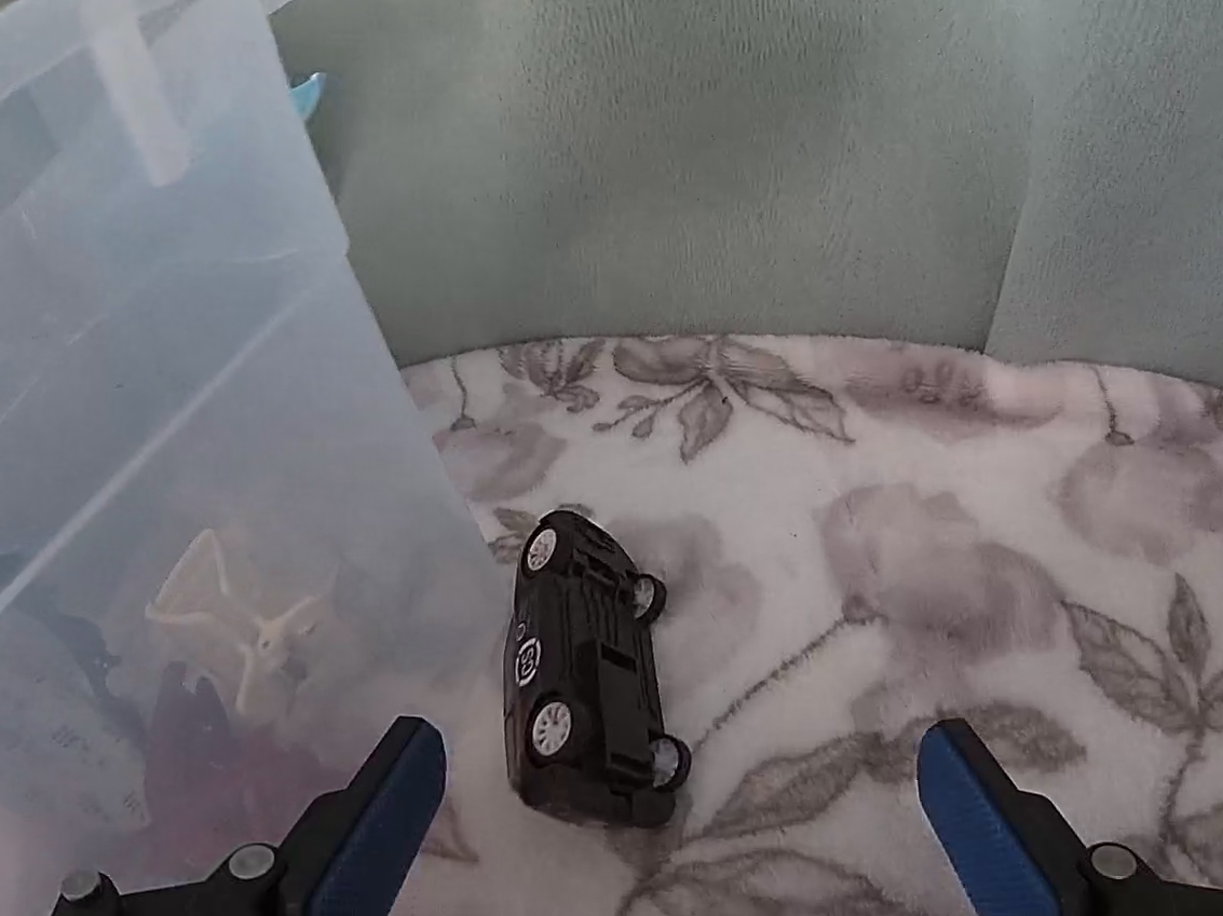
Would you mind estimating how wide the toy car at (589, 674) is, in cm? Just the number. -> 3.3
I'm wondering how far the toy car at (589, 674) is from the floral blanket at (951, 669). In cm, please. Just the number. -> 7.6
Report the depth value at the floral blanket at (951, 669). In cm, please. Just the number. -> 13.1
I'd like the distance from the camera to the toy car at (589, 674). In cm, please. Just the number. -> 13.2
